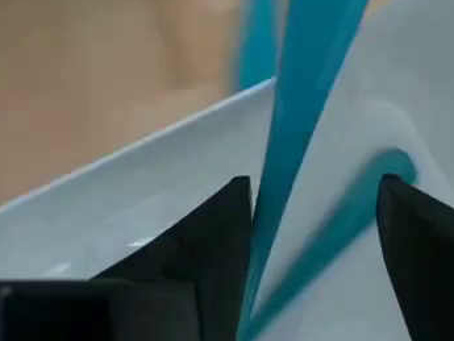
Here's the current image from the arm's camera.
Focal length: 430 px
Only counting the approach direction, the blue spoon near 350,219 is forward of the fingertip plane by 0.034 m.
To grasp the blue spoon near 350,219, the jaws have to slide right.
